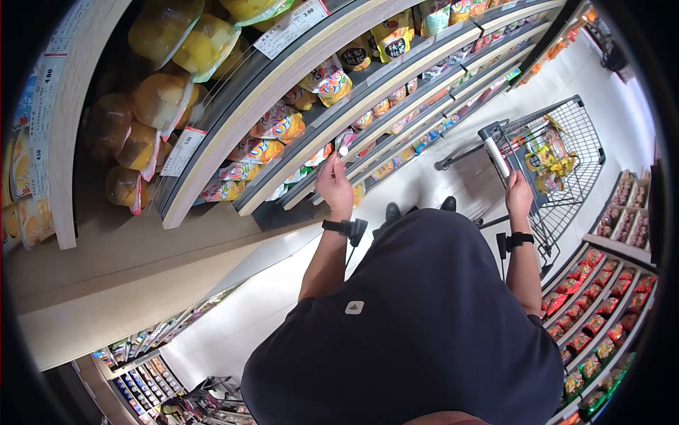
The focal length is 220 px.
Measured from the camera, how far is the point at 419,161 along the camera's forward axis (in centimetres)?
136.7

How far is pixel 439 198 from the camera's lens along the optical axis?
137.2 cm

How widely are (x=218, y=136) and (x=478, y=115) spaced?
152.7 centimetres

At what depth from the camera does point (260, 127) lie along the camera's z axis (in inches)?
13.71

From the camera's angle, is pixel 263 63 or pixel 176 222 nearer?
pixel 263 63

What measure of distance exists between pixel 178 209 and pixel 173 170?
0.072 meters

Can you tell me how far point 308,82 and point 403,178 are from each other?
4.013 feet

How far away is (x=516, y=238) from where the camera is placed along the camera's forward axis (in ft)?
1.315

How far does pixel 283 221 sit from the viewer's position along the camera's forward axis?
1.105 m

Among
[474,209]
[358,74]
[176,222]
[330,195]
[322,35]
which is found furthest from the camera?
[474,209]

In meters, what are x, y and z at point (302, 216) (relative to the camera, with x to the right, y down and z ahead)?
(-0.175, 0.016, 1.219)

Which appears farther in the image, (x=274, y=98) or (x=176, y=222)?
(x=176, y=222)

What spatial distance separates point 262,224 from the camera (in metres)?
0.876

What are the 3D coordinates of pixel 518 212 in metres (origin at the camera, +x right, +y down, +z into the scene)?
(0.469, -0.004, 0.402)

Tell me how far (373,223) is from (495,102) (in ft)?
4.255

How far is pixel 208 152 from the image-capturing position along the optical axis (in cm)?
25.5

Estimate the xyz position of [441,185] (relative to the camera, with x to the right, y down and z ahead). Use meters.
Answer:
(0.739, -0.197, 1.358)

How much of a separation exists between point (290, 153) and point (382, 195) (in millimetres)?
1113

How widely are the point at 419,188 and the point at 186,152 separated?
1.405m

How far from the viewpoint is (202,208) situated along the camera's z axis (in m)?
0.482

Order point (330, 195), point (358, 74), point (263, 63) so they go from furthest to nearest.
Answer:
1. point (330, 195)
2. point (358, 74)
3. point (263, 63)

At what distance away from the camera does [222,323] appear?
207.6 cm
